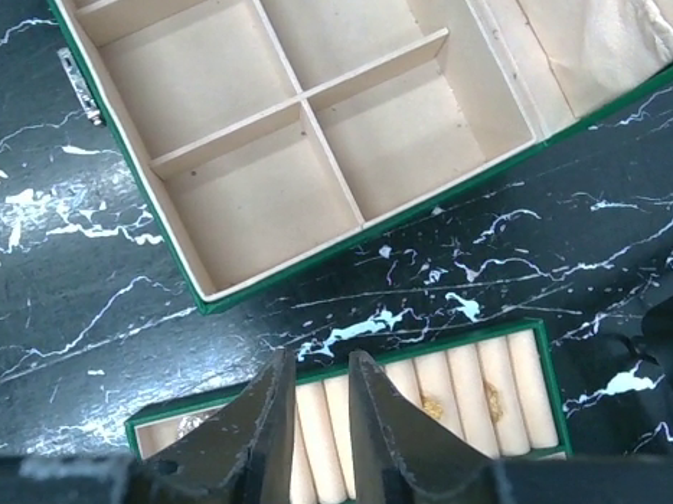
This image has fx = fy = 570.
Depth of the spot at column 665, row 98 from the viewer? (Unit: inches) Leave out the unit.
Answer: 13.0
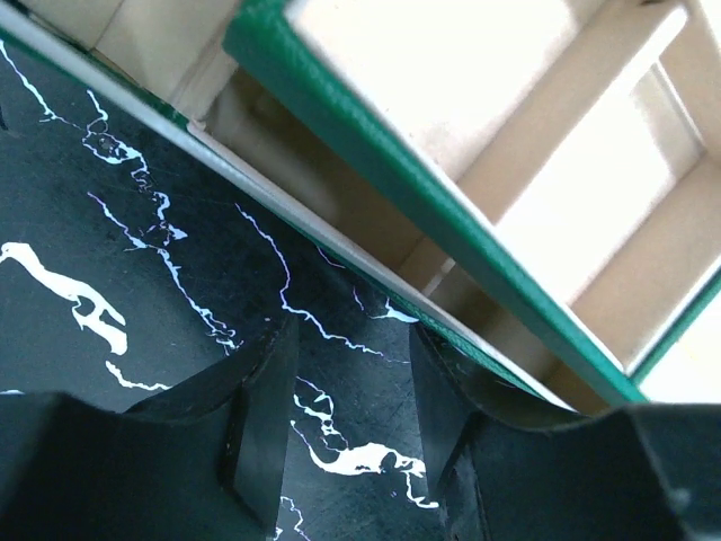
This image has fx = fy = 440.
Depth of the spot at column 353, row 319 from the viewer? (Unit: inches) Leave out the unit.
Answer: 6.9
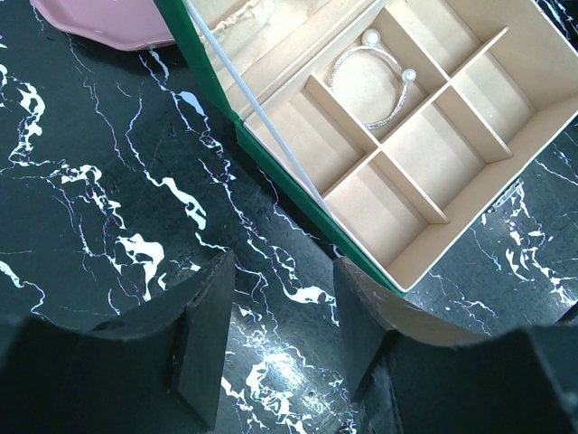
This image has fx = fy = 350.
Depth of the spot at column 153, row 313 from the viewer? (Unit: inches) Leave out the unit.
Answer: 3.3
